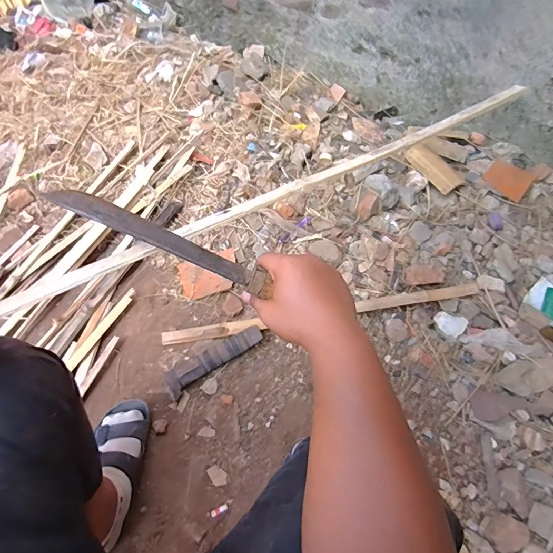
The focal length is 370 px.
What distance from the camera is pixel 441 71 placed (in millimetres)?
1142

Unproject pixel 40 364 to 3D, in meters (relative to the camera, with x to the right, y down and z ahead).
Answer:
(-0.270, 0.100, 0.418)

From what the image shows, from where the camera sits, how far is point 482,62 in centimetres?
107.3

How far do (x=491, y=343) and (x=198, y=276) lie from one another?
74.4cm

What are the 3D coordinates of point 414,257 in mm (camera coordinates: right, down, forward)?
(378, -53, 1002)

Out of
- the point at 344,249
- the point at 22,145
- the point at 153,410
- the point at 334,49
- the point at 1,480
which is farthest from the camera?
the point at 334,49

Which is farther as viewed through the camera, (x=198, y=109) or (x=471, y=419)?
(x=198, y=109)

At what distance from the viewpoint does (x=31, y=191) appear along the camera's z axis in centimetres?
107.1

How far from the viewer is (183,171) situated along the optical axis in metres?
1.106

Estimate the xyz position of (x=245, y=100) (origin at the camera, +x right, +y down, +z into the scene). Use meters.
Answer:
(-0.108, -0.609, 1.264)

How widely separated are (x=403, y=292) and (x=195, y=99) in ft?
3.204

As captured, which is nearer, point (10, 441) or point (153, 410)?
point (10, 441)

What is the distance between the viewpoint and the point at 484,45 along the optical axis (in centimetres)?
104.2

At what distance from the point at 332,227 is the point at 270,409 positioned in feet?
1.697

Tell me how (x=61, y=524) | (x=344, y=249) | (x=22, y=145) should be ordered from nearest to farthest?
1. (x=61, y=524)
2. (x=344, y=249)
3. (x=22, y=145)

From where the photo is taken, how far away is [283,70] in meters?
1.385

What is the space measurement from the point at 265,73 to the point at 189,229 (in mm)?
1221

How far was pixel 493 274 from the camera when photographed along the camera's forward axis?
983 mm

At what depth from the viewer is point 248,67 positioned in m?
1.403

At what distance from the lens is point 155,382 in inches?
32.18

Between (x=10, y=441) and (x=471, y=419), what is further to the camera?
(x=471, y=419)

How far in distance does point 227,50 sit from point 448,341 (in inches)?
53.50

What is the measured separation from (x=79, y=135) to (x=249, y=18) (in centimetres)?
77.5
